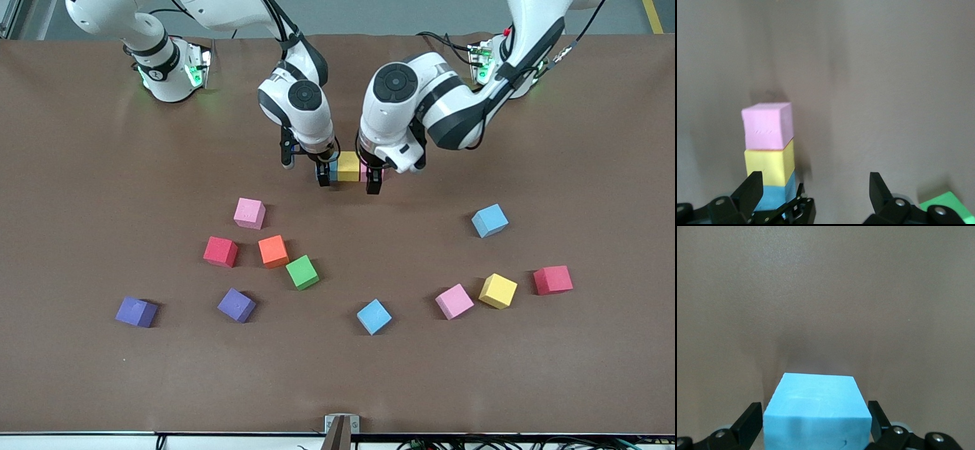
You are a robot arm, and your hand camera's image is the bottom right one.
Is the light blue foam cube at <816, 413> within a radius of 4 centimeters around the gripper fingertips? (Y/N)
N

